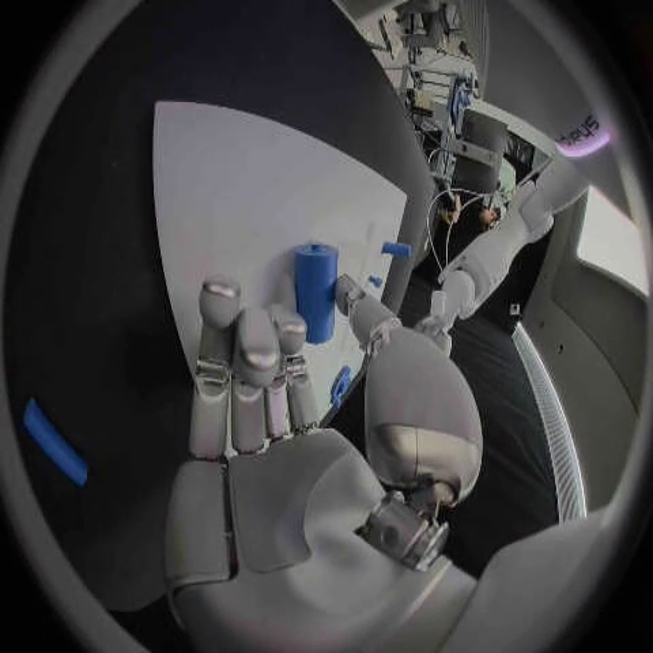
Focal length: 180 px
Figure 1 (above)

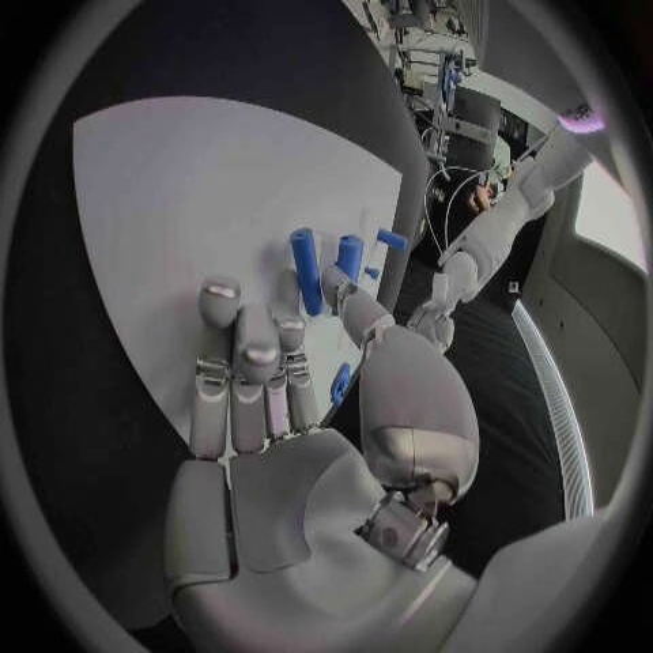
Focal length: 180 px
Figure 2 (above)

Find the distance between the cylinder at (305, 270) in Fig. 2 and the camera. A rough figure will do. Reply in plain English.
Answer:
The depth of the cylinder at (305, 270) in Fig. 2 is 126 mm.
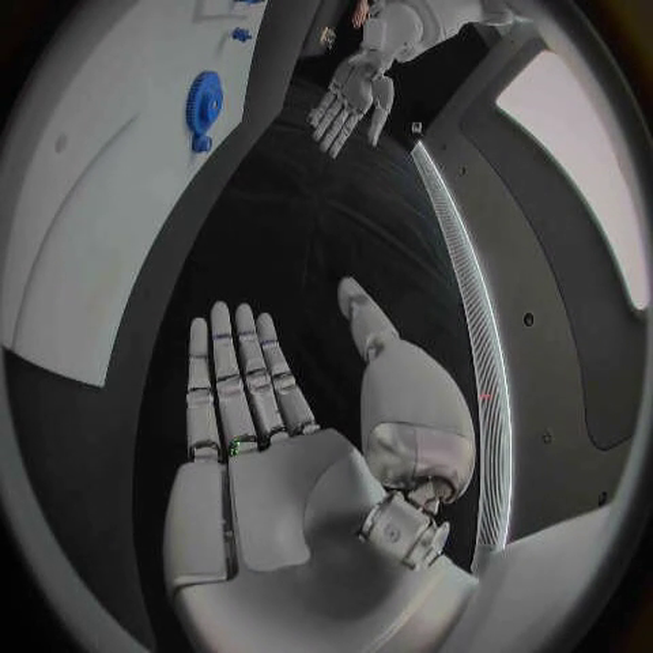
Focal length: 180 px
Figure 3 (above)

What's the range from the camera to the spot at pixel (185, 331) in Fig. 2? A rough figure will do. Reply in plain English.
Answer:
Measured from the camera, the spot at pixel (185, 331) in Fig. 2 is 87 mm away.
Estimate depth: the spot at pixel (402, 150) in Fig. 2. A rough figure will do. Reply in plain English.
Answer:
The spot at pixel (402, 150) in Fig. 2 is at a depth of 242 mm.
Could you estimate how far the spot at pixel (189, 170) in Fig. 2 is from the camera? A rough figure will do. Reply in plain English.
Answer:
The spot at pixel (189, 170) in Fig. 2 has a depth from the camera of 60 mm.
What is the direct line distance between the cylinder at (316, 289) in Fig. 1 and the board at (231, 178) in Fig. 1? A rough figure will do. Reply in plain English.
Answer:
The distance from the cylinder at (316, 289) in Fig. 1 to the board at (231, 178) in Fig. 1 is 87 mm.
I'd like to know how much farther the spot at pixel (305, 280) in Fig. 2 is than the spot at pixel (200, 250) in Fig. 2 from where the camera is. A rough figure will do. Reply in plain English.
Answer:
The spot at pixel (305, 280) in Fig. 2 is more remote from the camera than the spot at pixel (200, 250) in Fig. 2 by 53 mm.
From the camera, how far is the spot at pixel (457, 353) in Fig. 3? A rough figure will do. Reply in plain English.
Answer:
The z-distance from the camera to the spot at pixel (457, 353) in Fig. 3 is 1003 mm.
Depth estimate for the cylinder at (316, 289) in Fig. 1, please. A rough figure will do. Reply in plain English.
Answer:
The cylinder at (316, 289) in Fig. 1 is at a depth of 143 mm.
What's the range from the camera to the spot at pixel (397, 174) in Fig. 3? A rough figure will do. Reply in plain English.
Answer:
The spot at pixel (397, 174) in Fig. 3 has a depth from the camera of 1550 mm.
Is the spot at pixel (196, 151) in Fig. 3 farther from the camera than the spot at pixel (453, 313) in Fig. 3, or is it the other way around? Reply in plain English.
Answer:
When the spot at pixel (196, 151) in Fig. 3 and the spot at pixel (453, 313) in Fig. 3 are compared by camera distance, the farther is the spot at pixel (453, 313) in Fig. 3.
